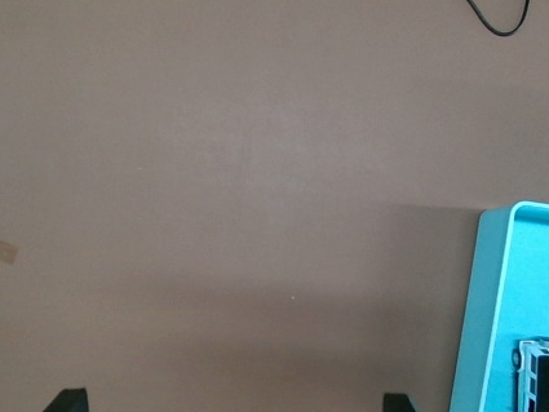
What's the camera's distance to the spot at (333, 181) in inches?
23.4
What's the camera's distance to the turquoise bin near (478, 337) in inches?
20.8
What's the camera's distance to the white jeep toy near (541, 390) in inches?
21.2
What's the camera's distance to the spot at (491, 381) in inches?
23.2
What's the camera's distance to the spot at (384, 144) in inches?
23.4
What's the camera's distance to the spot at (106, 346) in inches?
23.6
Estimate the distance that separates the turquoise bin near (478, 337) and the white jeep toy near (541, 390). Answer in inches.
3.9
i need the depth for the spot at (180, 96)
Answer in inches.
23.6
